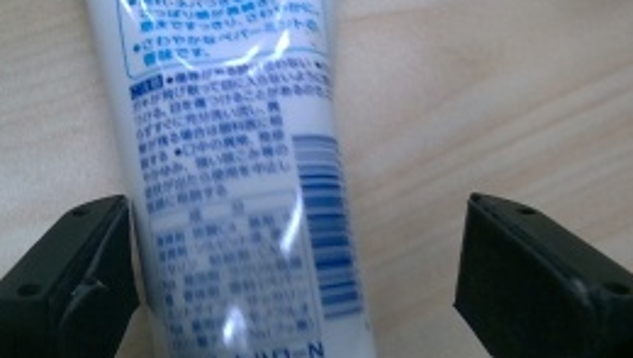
Out of pixel [544, 278] and pixel [429, 349], which one is the farther away? Tell me briefly.
Probably pixel [429, 349].
Compute the norm of the vector from the white tube near [249, 198] to pixel [614, 79]. Answer in a sentence.
It comes to 108 millimetres.
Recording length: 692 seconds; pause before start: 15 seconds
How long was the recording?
692 seconds
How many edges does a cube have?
A cube has 12 edges.
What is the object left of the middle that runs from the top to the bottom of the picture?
It is a white tube with blue Japanese print and a barcode, probably toothpaste.
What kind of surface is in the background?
A light wood-grain surface
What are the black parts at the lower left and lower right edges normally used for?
They are gripper fingers, used for grasping and holding objects.
